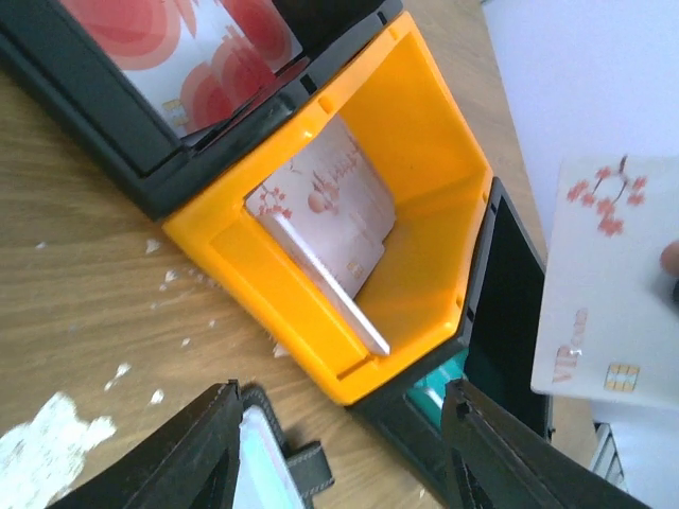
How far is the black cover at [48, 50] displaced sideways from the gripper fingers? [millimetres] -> left by 96 mm
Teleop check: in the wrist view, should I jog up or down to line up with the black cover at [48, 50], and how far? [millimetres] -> up by 75 mm
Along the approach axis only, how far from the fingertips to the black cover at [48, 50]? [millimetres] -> 80 mm
